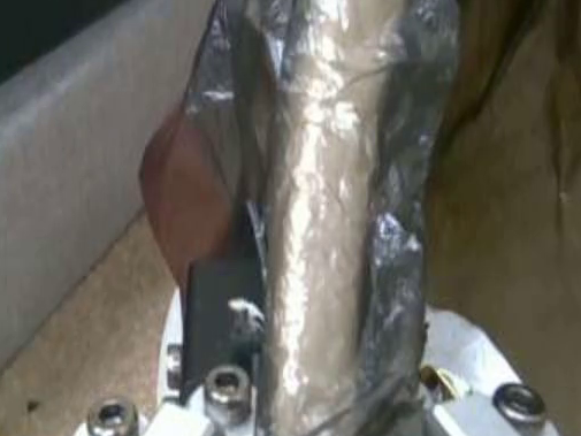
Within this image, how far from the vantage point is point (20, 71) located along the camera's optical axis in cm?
32.5

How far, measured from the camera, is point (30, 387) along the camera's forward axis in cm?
40.5

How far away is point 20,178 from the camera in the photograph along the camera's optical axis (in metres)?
0.335

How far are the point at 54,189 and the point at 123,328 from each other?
112 millimetres

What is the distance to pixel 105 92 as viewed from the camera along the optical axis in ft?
1.247

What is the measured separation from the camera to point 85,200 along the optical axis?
41.2 centimetres

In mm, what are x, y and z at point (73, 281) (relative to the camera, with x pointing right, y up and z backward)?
(-181, -40, -444)

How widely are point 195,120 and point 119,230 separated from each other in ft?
1.140

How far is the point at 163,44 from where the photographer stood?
42.3 cm

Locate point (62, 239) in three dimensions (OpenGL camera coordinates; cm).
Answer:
(-17.4, -1.2, -40.6)

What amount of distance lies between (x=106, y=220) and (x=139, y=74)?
0.101m

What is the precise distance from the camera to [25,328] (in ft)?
1.347

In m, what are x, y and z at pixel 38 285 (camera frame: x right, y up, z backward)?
(-0.192, -0.039, -0.401)

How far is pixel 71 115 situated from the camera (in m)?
0.357

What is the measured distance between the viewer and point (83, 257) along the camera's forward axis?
0.443 meters
